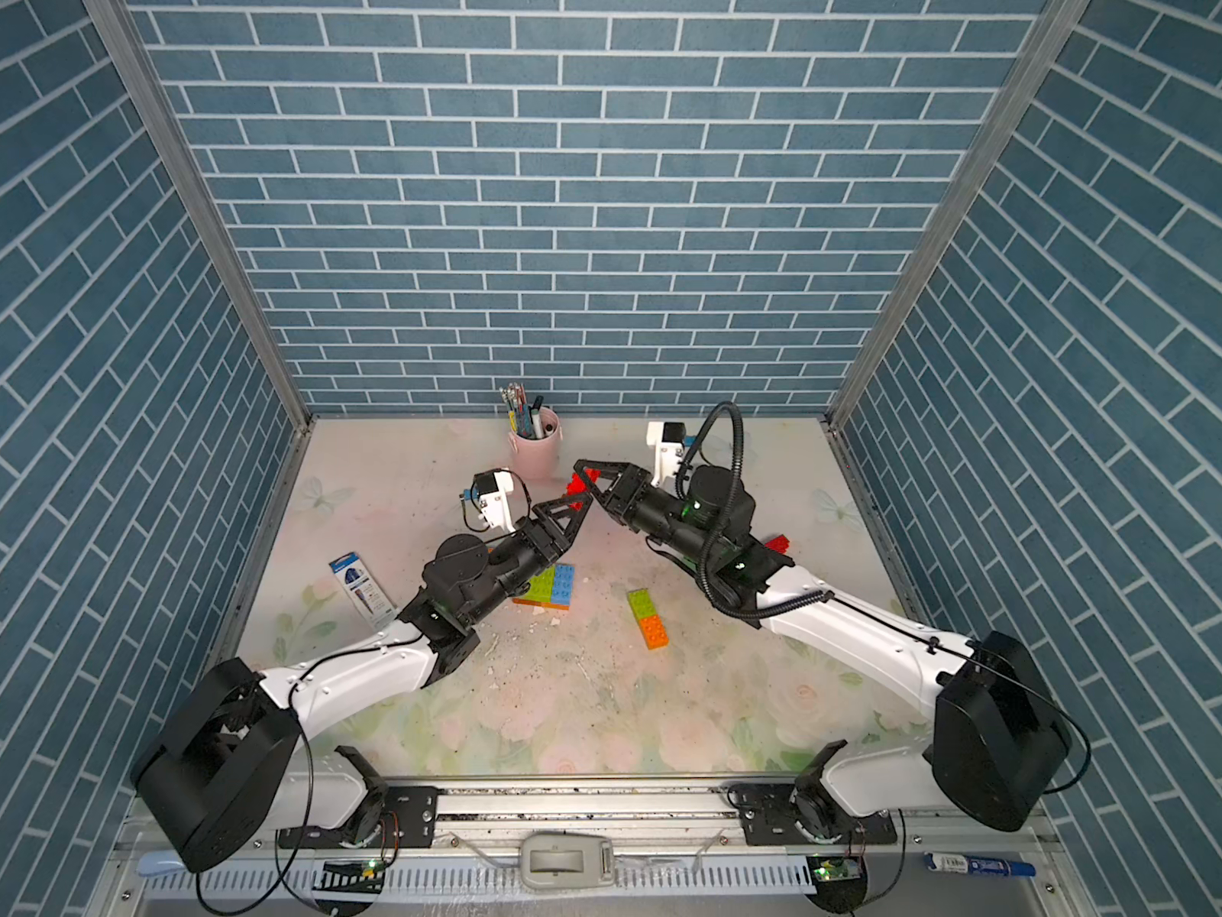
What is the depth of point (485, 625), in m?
0.928
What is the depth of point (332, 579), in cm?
97.6
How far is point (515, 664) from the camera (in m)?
0.889
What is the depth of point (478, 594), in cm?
61.7
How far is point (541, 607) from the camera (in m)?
0.950
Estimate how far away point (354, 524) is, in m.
1.066
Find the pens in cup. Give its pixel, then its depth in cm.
(523, 418), 103.6 cm
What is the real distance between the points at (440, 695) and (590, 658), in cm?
24.0
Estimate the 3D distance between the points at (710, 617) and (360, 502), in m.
0.679
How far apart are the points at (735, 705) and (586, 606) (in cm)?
27.3
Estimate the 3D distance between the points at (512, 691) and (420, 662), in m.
0.326
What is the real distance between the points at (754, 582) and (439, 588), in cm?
33.1
